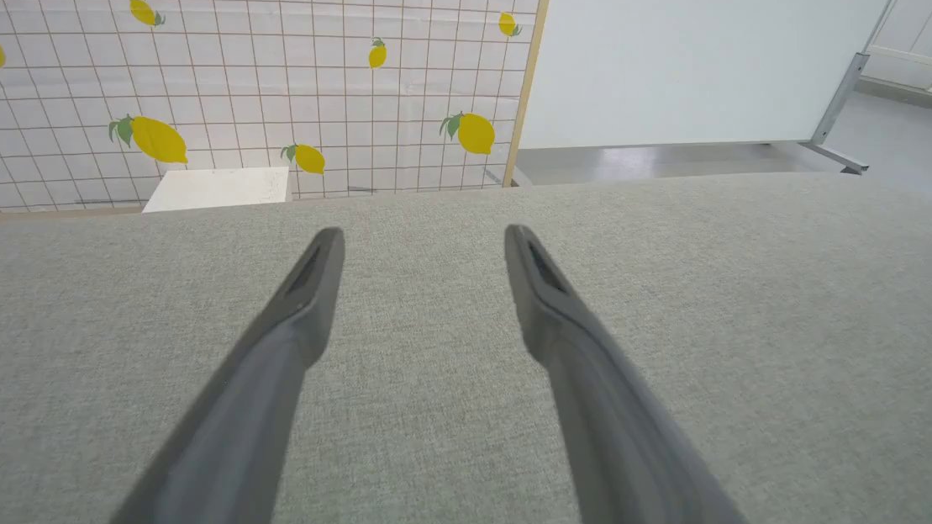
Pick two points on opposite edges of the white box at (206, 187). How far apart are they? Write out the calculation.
True span: about 22.8 cm
Edge pixels: (154, 191), (288, 181)
Span in pixels = sqrt((288 - 154)^2 + (191 - 181)^2) = 134 px
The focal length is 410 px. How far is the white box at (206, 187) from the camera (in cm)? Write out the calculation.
Depth = focal length * true span / span in pixels = 410 * 22.8 / 134 = 69.8 cm
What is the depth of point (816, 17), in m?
1.05
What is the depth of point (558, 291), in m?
0.08
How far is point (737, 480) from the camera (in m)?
0.14
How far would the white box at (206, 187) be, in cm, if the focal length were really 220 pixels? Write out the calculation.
Depth = focal length * true span / span in pixels = 220 * 22.8 / 134 = 37.4 cm
